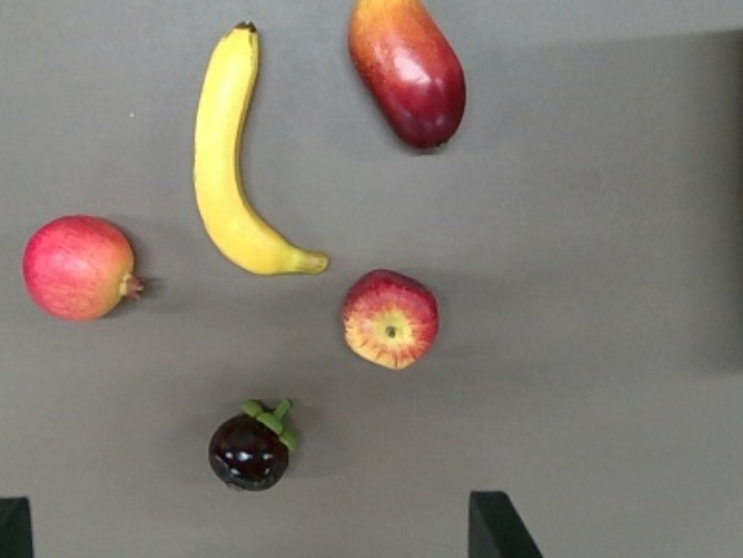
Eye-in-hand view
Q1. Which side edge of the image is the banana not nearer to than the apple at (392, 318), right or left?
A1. right

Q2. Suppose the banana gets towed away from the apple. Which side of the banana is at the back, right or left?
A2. right

